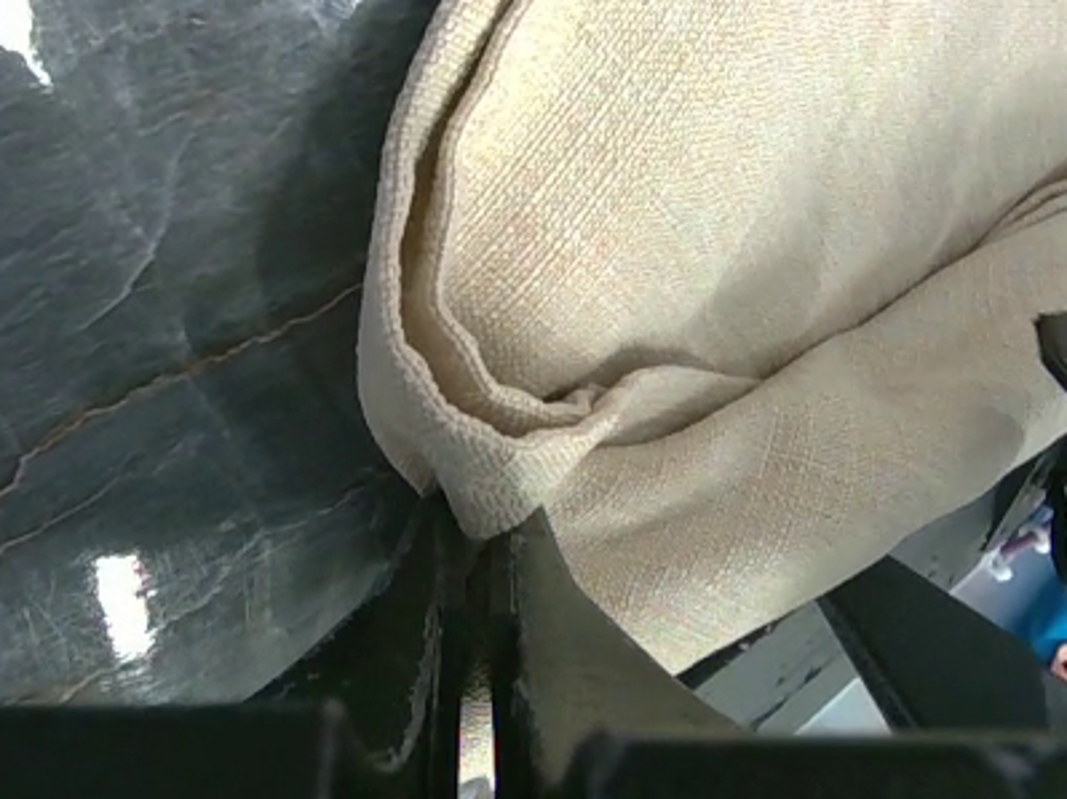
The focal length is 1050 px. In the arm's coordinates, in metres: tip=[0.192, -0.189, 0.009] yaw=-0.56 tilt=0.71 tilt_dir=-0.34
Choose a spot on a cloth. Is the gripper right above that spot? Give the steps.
Cloth: pixel (827, 49)
Spot straight below the gripper: (462, 498)
Gap right in the picture ≈ 0.067 m
Gap up in the picture ≈ 0.050 m
Picture right, in the arm's axes = (cos(yaw), sin(yaw)) = (cos(-0.56), sin(-0.56)) = (0.847, -0.531)
Picture up, in the arm's axes = (-sin(yaw), cos(yaw)) = (0.531, 0.847)
Move = gap right · picture right + gap up · picture up = 0.067 · (0.847, -0.531) + 0.050 · (0.531, 0.847) = (0.083, 0.007) m
New position = tip + move = (0.192, -0.189) + (0.083, 0.007) = (0.275, -0.182) m
Length of the move = √(0.083² + 0.007²) = 0.083 m
Lined up (within 0.02 m)? 0.083 ≥ 0.02, so no
